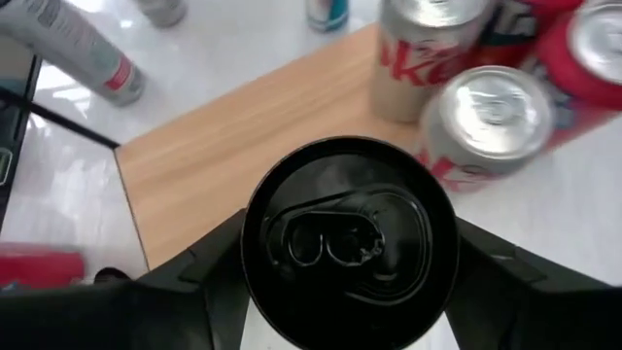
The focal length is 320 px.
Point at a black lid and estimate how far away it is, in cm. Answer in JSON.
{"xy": [351, 232], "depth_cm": 8.1}
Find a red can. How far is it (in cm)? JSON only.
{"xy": [523, 17], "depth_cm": 20.5}
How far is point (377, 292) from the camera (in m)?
0.079
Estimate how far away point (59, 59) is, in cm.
29.5
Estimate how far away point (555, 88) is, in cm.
18.1
